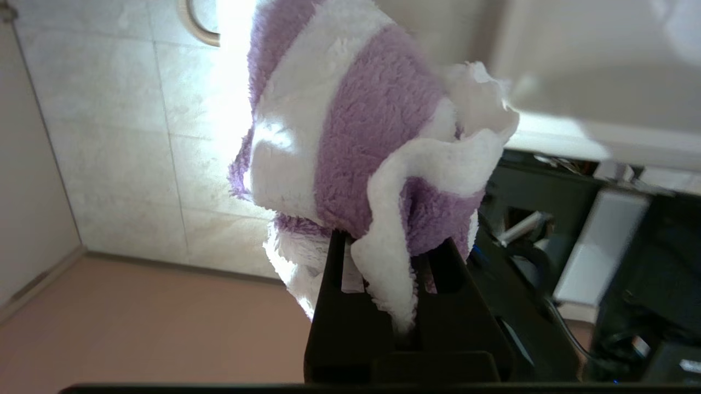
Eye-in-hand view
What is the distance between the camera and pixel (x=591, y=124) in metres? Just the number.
0.267
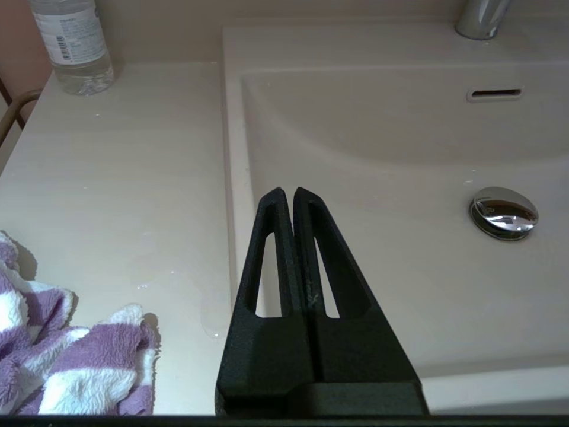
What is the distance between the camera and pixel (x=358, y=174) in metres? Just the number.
0.466
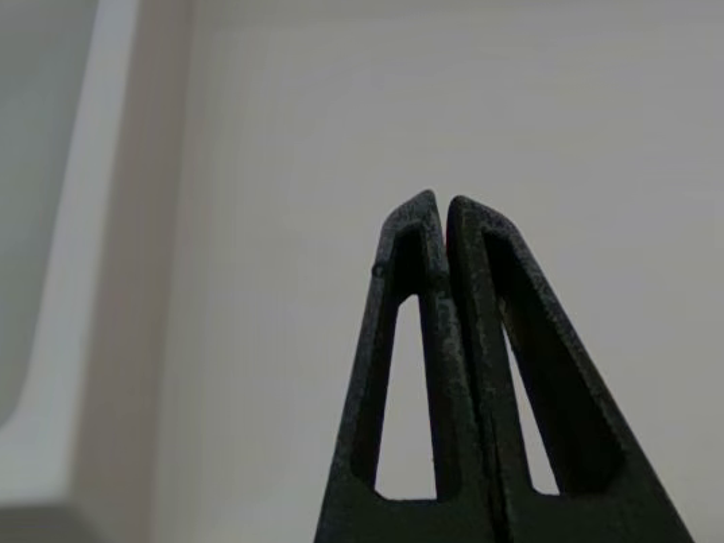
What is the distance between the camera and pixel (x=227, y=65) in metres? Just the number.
0.362
